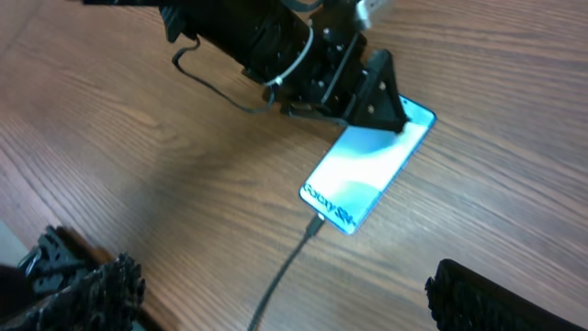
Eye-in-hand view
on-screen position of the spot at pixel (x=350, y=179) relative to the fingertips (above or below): above
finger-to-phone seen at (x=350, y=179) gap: 23.3 centimetres
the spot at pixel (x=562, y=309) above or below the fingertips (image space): below
